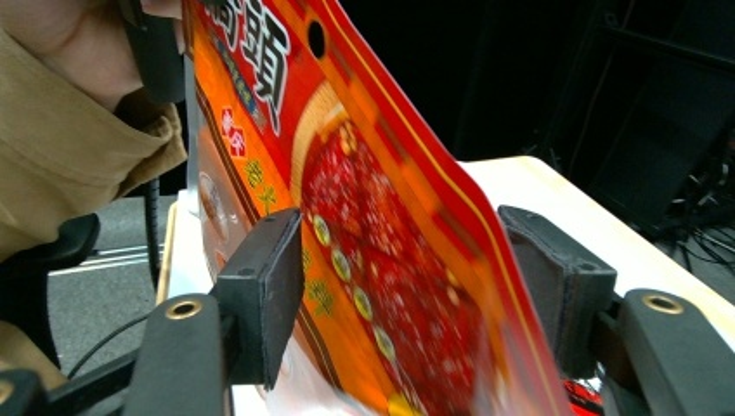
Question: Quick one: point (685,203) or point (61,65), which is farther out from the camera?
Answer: Point (685,203).

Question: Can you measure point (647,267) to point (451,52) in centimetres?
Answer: 103 cm.

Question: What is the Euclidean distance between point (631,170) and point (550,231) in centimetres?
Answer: 168 cm.

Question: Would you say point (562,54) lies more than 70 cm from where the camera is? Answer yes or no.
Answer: Yes.

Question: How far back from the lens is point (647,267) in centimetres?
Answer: 44 cm.

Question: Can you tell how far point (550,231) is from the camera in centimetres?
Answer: 8 cm.

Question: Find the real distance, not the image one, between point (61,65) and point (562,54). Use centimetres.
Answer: 147 cm.

